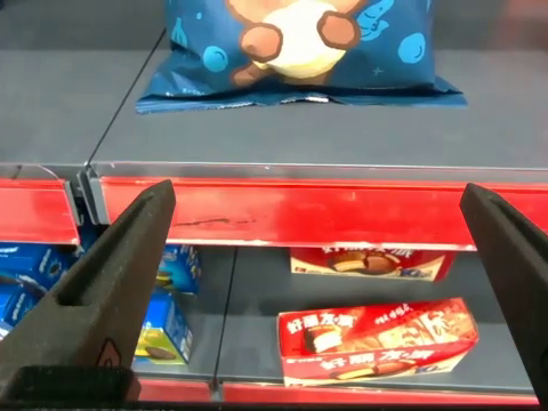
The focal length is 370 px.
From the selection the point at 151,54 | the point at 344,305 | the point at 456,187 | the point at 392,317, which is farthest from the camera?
the point at 344,305

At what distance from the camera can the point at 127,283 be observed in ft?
0.290

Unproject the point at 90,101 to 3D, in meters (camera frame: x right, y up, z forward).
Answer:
(-0.118, 0.068, 0.246)

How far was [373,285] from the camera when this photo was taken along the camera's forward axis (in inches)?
21.88

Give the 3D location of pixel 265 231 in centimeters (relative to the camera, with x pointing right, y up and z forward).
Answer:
(-0.4, -1.4, 20.7)

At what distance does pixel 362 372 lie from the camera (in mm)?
453

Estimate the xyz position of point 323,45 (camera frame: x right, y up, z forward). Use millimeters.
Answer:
(26, 83, 190)

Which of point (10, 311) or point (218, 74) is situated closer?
point (218, 74)

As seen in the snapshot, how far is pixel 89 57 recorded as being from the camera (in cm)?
28.1

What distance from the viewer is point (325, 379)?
0.461 metres

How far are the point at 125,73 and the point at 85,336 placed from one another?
0.237 metres

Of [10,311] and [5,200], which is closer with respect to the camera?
[5,200]

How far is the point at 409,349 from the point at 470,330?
74 mm

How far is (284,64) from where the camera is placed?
0.199 meters

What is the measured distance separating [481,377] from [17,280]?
609 mm

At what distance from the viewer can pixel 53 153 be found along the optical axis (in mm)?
216

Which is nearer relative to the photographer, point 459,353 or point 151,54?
point 151,54

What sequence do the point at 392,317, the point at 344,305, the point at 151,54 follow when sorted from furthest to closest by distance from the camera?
the point at 344,305 > the point at 392,317 > the point at 151,54

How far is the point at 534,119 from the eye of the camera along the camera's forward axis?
0.208 m

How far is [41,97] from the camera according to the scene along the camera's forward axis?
25.3 cm

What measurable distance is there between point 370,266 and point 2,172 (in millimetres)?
465

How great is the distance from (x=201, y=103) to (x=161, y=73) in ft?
0.096

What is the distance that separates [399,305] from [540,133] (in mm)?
284
